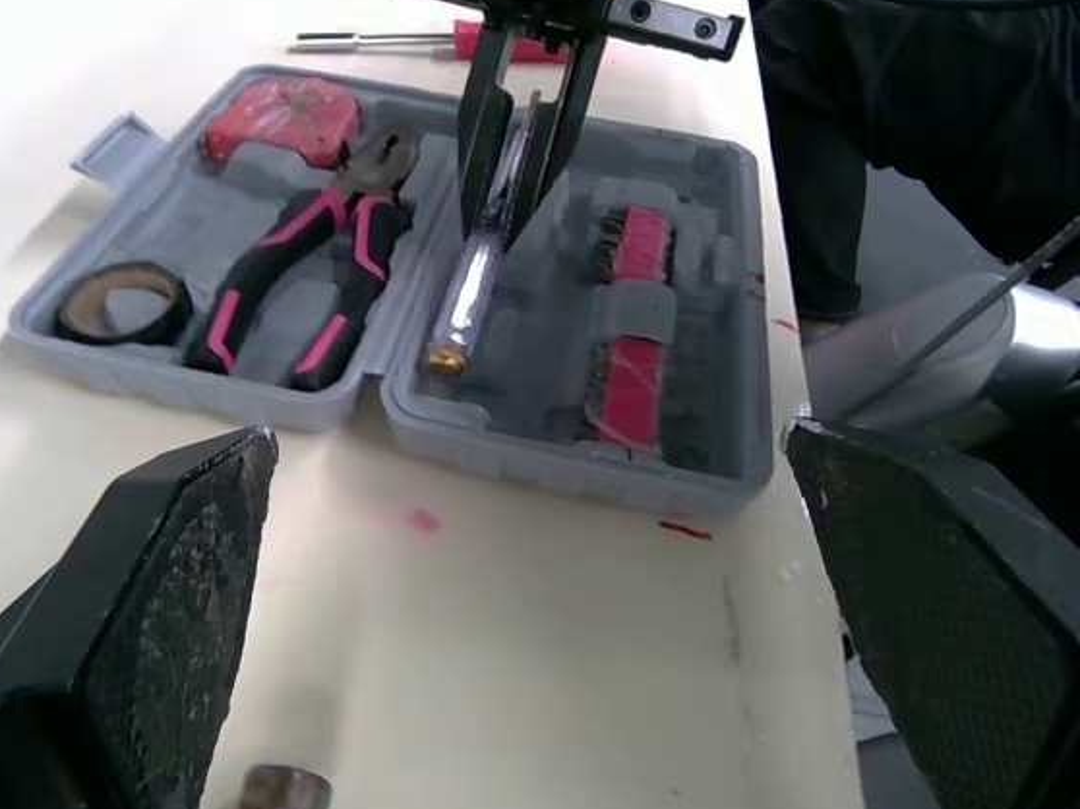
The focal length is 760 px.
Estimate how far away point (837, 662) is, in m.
0.207
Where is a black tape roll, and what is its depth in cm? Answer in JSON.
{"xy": [80, 310], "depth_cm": 25.8}
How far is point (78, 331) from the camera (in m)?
0.249
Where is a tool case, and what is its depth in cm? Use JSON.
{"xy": [186, 213], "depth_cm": 30.5}
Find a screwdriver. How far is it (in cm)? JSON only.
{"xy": [320, 39], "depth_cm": 42.6}
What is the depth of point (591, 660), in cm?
20.2
